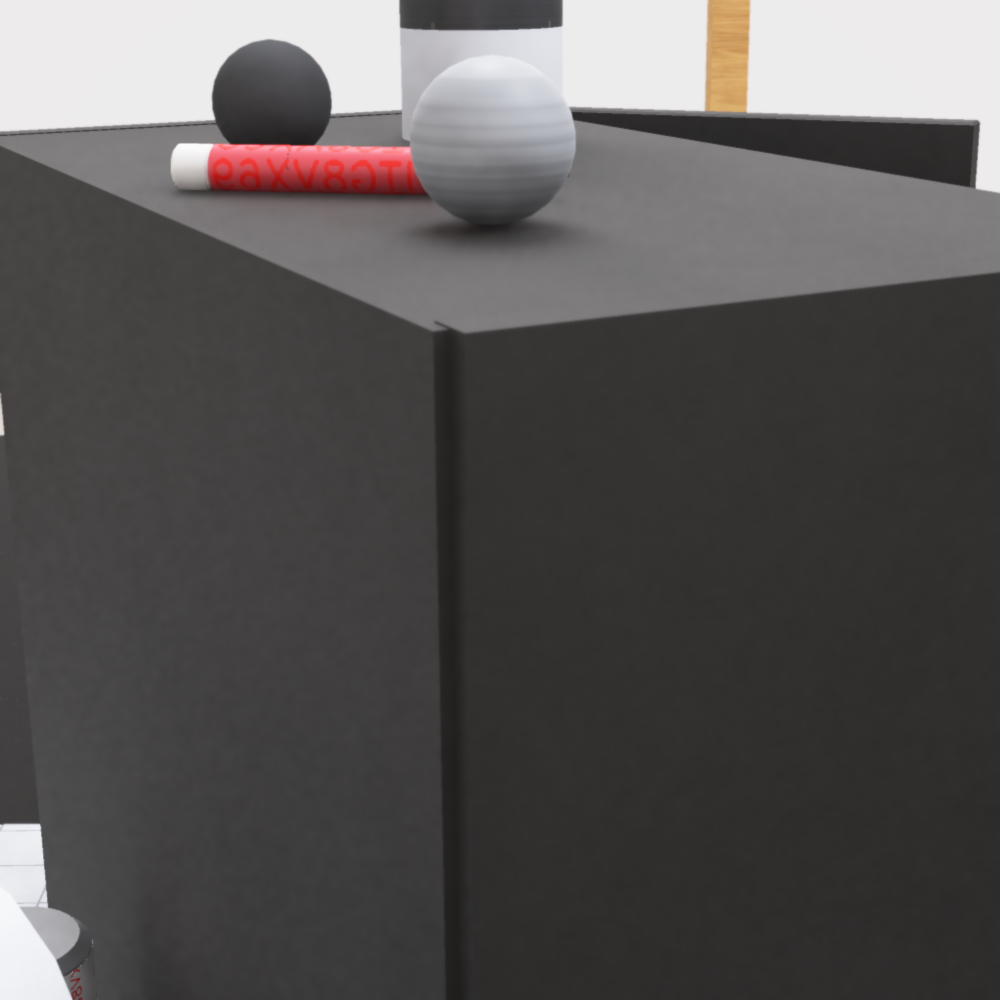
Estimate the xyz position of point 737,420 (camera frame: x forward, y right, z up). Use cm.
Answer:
(37.7, 4.9, 1.7)

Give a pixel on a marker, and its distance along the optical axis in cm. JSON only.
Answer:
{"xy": [295, 169], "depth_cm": 52.7}

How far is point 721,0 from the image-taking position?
2.757 metres

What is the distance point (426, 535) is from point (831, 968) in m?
0.157

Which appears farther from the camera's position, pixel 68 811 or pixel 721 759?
pixel 68 811

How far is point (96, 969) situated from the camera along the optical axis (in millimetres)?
721

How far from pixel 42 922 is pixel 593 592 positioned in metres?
0.350

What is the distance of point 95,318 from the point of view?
22.61 inches

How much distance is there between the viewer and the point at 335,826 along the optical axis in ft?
1.437

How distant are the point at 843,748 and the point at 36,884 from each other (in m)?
0.627

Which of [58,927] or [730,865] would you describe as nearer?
[730,865]

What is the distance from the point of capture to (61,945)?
62.7 cm

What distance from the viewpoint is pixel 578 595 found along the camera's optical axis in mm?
370

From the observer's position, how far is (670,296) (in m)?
0.375

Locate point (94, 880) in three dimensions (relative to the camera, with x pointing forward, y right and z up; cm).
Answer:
(69.9, -15.7, -14.7)

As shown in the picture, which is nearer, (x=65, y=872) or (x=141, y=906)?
(x=141, y=906)

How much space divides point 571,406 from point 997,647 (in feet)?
0.451

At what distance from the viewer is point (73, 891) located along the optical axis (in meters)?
0.740
